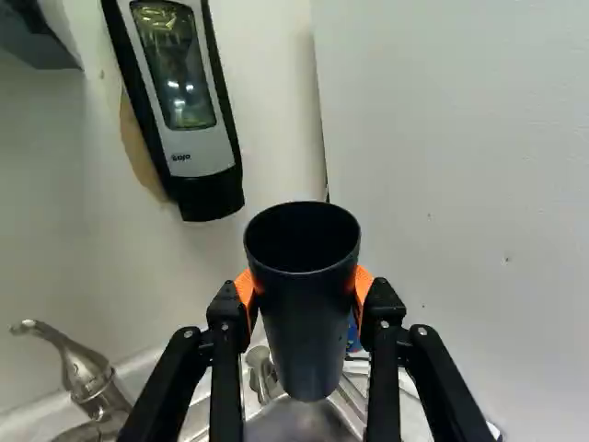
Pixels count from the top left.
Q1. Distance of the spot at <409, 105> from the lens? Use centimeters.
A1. Depth: 25.1cm.

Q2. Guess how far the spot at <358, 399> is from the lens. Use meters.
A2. About 0.351m.

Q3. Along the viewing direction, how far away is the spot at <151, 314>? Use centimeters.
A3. That's 37.5cm.

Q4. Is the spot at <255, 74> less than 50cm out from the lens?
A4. Yes.

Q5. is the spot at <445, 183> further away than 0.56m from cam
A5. No.

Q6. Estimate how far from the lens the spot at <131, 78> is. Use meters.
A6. Maybe 0.242m.

